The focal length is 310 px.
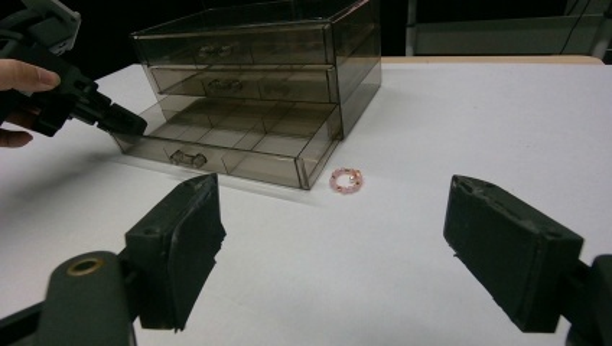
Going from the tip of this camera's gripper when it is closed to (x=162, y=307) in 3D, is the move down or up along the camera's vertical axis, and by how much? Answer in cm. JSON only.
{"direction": "down", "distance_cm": 2.2}

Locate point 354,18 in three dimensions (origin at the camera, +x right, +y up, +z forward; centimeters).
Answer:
(4.2, 13.3, 26.9)

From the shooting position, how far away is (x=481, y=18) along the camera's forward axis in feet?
4.99

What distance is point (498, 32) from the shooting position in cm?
152.5

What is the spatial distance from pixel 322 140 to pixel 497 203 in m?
0.19

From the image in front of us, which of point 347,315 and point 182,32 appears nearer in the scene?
point 347,315

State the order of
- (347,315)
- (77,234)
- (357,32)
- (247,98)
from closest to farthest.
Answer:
(347,315) → (77,234) → (357,32) → (247,98)

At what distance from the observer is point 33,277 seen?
21.1cm

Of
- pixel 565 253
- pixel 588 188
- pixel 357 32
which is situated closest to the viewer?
pixel 565 253

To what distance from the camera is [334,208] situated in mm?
220

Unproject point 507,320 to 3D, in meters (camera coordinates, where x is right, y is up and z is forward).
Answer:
(0.092, -0.068, 0.143)

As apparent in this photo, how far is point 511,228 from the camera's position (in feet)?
0.23

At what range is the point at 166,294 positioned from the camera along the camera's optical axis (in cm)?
6.4

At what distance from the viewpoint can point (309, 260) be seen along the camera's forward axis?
18.8 centimetres

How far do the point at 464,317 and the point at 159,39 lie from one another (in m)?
0.35

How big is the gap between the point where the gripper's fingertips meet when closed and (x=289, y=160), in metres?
0.12

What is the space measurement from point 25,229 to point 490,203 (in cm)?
33.2

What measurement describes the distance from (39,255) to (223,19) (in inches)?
12.31

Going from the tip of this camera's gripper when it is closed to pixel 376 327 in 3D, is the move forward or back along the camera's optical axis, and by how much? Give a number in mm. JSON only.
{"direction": "forward", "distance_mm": 37}

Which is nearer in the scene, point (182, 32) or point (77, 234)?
point (77, 234)

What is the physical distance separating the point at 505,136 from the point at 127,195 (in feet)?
1.07

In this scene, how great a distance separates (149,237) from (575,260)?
0.09 metres

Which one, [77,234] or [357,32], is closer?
[77,234]

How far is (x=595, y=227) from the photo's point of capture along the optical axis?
0.575 ft

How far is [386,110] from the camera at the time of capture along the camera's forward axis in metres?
0.33

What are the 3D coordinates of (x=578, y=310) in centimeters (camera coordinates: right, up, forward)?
(5.3, -2.7, 6.1)

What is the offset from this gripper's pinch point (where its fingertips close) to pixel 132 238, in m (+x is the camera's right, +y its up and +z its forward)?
(-0.043, -0.007, -0.050)
